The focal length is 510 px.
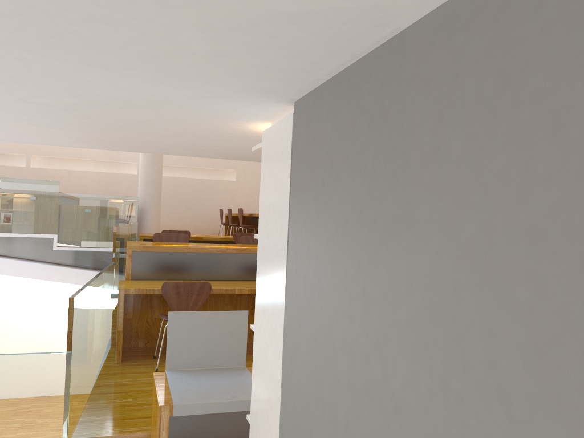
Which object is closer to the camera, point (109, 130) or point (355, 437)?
point (355, 437)

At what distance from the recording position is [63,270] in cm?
720

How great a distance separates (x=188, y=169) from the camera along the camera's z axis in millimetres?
11665

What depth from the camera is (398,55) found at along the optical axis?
0.89 metres

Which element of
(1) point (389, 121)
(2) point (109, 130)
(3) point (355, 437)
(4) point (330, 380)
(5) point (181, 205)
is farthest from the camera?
(5) point (181, 205)

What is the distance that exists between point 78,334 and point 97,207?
498 cm

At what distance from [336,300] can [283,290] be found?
0.40m

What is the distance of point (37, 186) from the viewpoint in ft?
23.3

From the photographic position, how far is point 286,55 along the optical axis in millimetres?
1043

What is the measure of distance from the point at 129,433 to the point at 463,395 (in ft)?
8.38

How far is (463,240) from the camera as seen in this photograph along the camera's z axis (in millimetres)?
696

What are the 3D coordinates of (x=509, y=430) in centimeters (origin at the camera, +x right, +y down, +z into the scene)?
(26, 25, 60)

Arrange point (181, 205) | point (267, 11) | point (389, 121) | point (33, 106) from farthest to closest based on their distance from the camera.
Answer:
point (181, 205) > point (33, 106) > point (389, 121) > point (267, 11)

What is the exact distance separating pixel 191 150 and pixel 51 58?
1.50 meters

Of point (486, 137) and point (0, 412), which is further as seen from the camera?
point (0, 412)

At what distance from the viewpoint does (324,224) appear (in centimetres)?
119

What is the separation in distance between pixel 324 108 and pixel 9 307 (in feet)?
36.3

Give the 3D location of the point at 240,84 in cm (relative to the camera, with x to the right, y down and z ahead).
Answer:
(-13, -34, 128)

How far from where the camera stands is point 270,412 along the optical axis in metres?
1.56

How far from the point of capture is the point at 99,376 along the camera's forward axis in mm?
3727

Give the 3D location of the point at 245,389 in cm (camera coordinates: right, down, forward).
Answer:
(-24, 87, 256)

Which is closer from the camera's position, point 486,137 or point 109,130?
point 486,137

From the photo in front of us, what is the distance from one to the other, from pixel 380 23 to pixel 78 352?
2.61m
